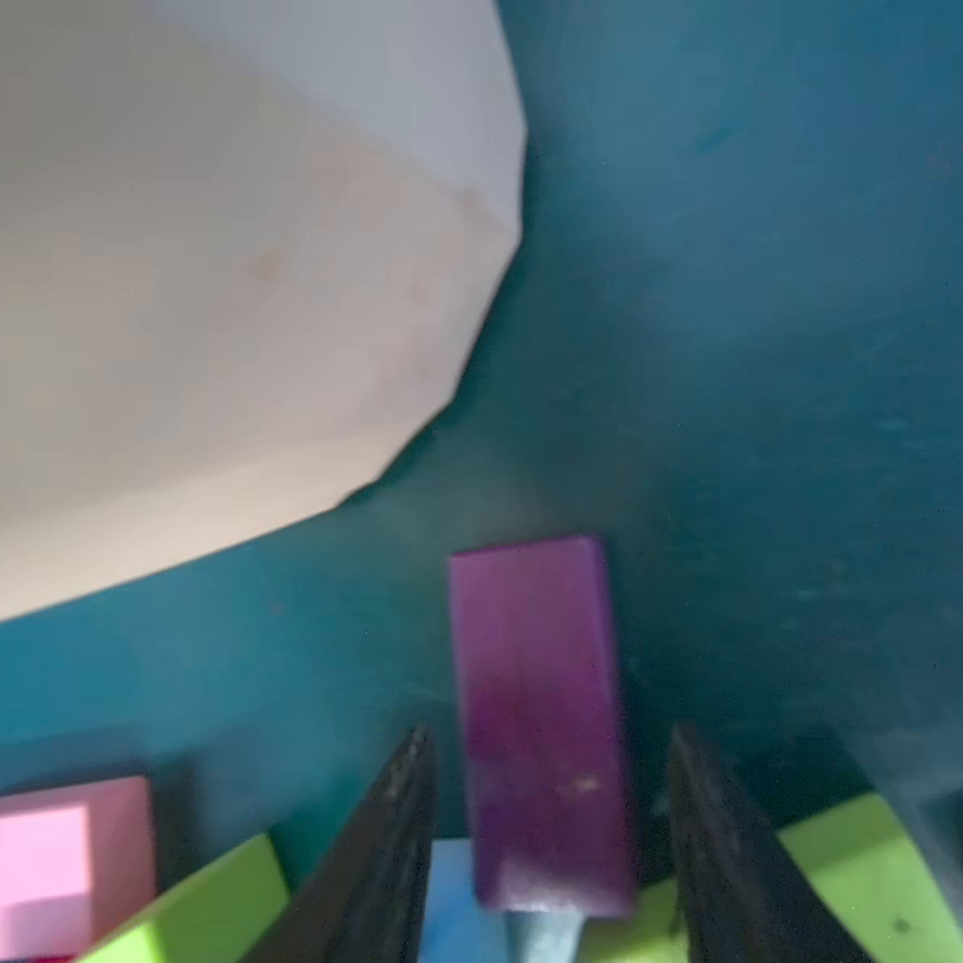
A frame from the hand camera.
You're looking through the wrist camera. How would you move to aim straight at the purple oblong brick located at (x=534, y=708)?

0.2 centimeters left and 0.7 centimeters up, roughly.

